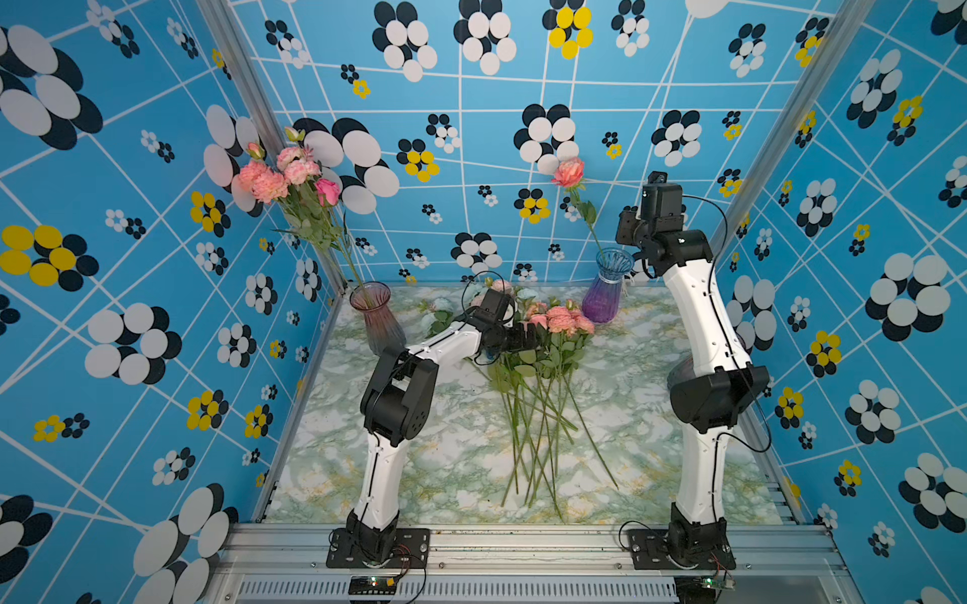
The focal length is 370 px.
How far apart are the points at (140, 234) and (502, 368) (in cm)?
75.7
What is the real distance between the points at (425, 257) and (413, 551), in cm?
80.1
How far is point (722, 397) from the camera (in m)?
0.53
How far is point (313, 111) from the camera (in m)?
0.86
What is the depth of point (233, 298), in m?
0.78
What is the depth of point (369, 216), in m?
1.06
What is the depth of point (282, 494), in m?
0.83
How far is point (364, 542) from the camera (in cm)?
65.1
